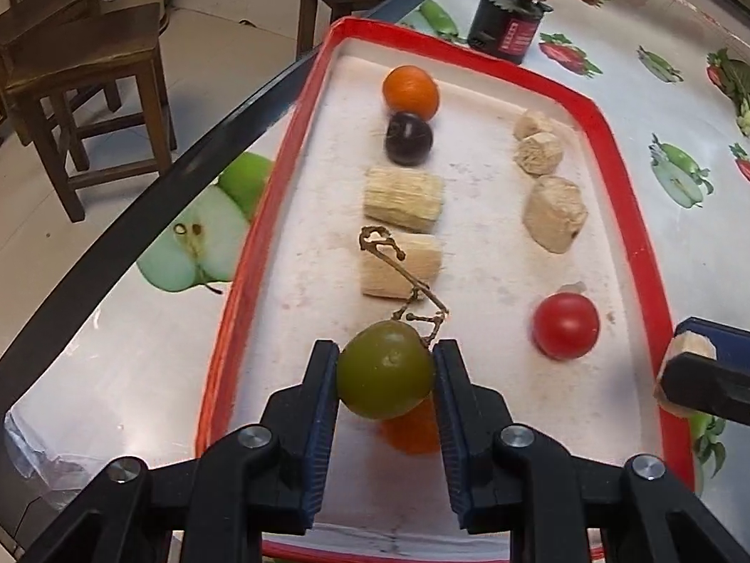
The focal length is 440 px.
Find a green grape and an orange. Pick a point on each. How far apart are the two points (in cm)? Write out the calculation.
Green grape: at (384, 376), depth ~ 10.9 cm
Orange: at (407, 87), depth ~ 23.7 cm
Gap across the image ~ 12.2 cm
Depth gap = 23.7 - 10.9 = 12.8 cm
Distance = sqrt(gap across the image**2 + depth gap**2) = sqrt(12.2**2 + 12.8**2) = 17.7 cm
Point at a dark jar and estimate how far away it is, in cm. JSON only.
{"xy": [511, 13], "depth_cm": 32.2}
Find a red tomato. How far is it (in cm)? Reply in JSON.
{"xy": [566, 321], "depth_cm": 18.1}
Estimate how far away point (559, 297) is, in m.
0.189
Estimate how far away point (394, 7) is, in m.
0.375
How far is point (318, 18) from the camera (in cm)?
133.9
